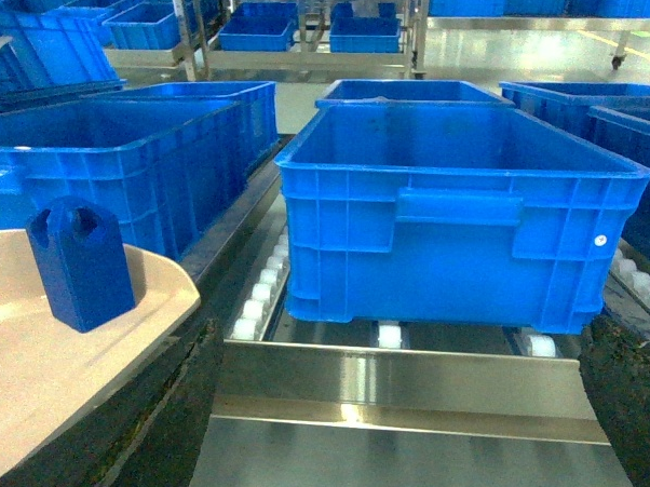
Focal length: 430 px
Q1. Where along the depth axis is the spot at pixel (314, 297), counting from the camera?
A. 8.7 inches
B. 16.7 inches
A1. B

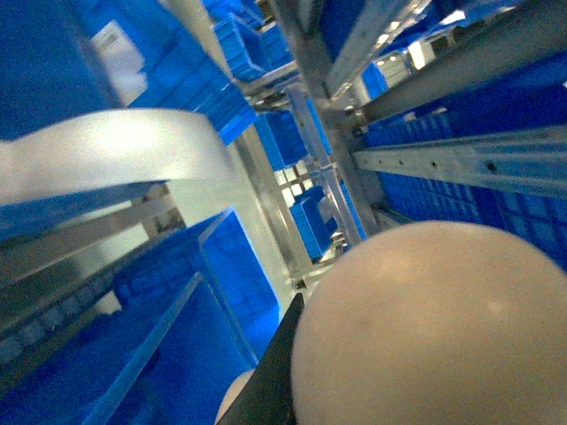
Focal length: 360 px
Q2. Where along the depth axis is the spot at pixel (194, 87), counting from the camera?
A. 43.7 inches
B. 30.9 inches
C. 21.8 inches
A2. C

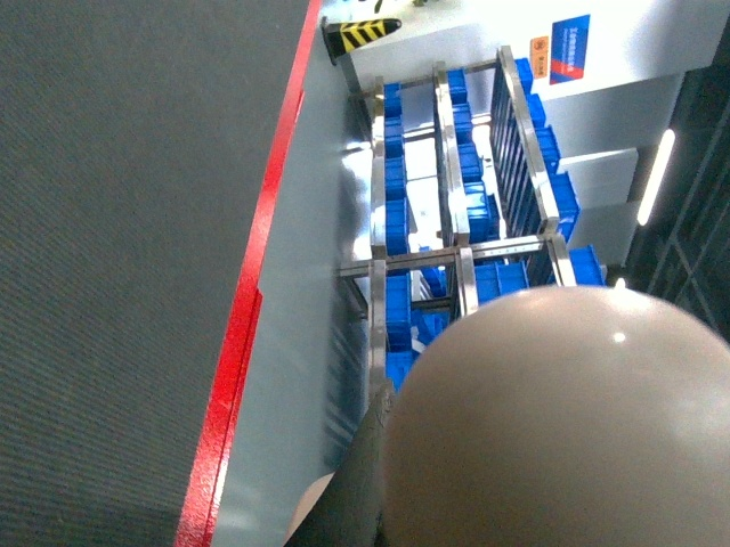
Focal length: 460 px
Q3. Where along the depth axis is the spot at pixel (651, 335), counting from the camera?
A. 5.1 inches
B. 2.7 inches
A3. B

